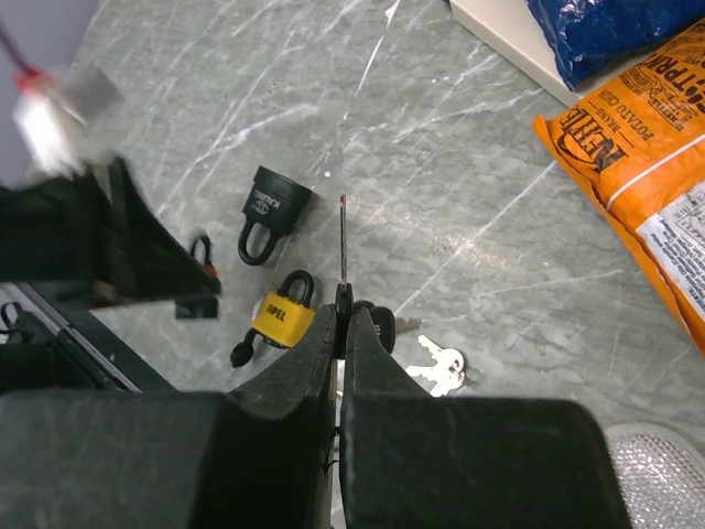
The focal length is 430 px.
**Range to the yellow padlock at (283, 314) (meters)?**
0.358

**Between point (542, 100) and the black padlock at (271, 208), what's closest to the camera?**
point (542, 100)

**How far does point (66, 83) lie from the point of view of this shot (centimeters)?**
27.5

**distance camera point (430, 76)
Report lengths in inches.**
14.4

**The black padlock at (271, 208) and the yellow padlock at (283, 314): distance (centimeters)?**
9.6

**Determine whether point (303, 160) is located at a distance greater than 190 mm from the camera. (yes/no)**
Yes.

